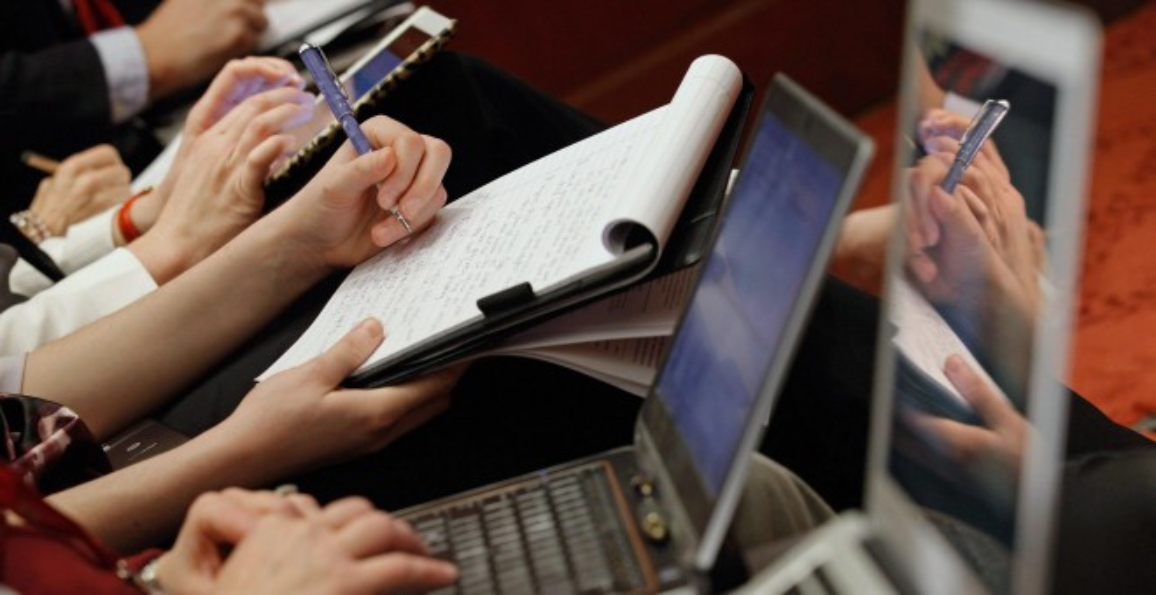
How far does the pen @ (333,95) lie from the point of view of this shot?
100.7 cm.
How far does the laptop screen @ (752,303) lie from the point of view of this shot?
73.1 cm.
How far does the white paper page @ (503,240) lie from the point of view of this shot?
91.5 cm.
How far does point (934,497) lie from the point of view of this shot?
68.1 cm.
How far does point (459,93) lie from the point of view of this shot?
107.3 cm.
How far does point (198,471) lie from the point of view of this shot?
88.1 cm.
